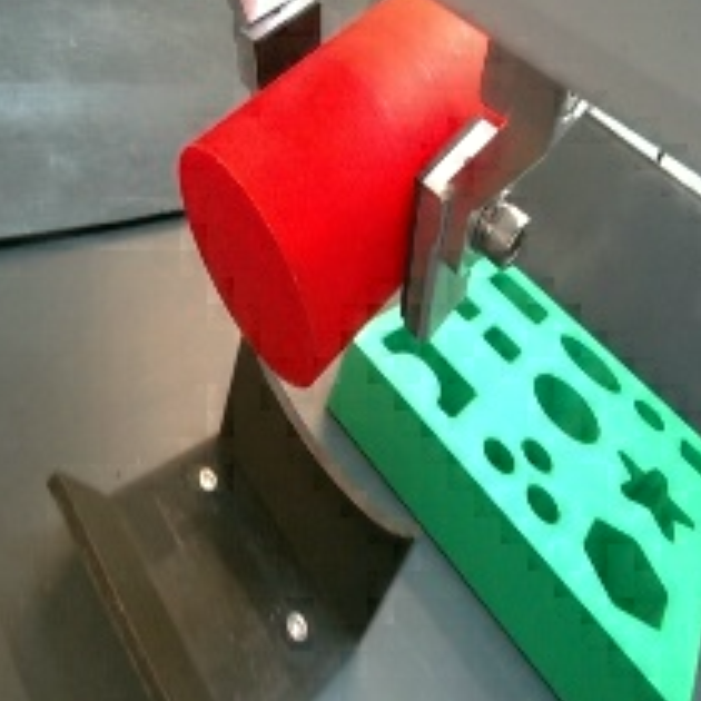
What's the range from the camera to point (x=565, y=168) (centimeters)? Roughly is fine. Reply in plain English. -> Point (x=565, y=168) is at a depth of 58 centimeters.
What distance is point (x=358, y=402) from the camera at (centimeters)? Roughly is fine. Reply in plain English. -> Point (x=358, y=402) sits 34 centimeters from the camera.
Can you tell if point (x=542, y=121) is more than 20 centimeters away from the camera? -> no
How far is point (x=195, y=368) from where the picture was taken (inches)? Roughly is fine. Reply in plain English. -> The depth of point (x=195, y=368) is 13 inches.
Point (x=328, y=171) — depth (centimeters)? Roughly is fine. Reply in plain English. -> From where the picture was taken, point (x=328, y=171) is about 11 centimeters away.
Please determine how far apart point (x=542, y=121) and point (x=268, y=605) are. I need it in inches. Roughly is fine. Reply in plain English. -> The real-world distance between point (x=542, y=121) and point (x=268, y=605) is approximately 9 inches.
